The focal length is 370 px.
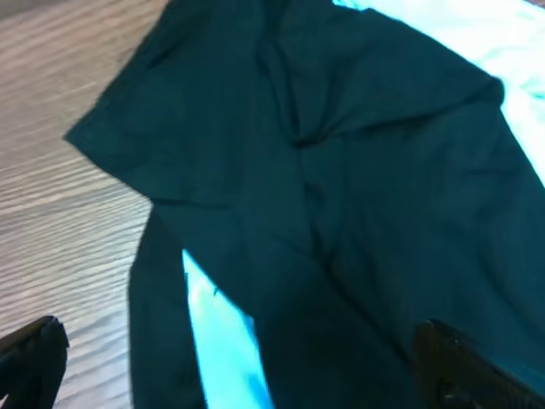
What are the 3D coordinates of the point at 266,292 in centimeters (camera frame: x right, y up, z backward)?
(-0.4, -5.4, -22.7)

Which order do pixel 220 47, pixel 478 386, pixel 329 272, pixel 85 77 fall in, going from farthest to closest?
pixel 85 77 → pixel 220 47 → pixel 329 272 → pixel 478 386

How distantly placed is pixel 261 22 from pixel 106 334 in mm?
236

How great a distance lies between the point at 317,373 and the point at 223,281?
7.9cm

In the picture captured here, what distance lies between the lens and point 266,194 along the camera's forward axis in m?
0.225

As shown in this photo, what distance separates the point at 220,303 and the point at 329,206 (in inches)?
3.60

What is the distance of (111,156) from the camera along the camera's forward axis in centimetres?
24.6

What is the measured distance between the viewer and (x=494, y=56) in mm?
259

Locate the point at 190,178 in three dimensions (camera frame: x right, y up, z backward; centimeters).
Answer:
(-5.3, 1.6, -23.4)

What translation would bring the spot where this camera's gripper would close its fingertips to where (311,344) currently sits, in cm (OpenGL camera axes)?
(3.2, -5.0, -13.1)

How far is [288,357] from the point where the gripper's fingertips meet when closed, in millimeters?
145

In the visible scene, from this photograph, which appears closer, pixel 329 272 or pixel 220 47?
pixel 329 272

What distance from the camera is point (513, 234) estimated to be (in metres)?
0.230

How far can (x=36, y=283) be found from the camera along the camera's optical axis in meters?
0.243

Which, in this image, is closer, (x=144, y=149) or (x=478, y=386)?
(x=478, y=386)

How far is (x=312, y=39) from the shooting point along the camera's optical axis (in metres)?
0.238

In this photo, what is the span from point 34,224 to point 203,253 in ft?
0.426

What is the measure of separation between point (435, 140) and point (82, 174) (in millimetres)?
239

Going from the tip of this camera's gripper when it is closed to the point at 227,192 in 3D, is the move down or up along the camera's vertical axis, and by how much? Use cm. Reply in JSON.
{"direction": "up", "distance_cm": 4.2}

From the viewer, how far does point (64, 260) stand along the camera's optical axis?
0.808ft

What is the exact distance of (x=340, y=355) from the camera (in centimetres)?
22.4

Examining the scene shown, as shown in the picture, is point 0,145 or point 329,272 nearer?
point 329,272

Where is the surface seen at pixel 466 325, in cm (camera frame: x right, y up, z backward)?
(11.0, -6.9, -22.2)

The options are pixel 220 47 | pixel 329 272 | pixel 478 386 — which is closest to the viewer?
pixel 478 386

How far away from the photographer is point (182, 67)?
24.5cm

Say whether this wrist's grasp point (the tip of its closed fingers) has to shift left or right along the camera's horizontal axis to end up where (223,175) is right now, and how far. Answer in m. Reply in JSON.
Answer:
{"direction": "left", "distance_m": 0.022}
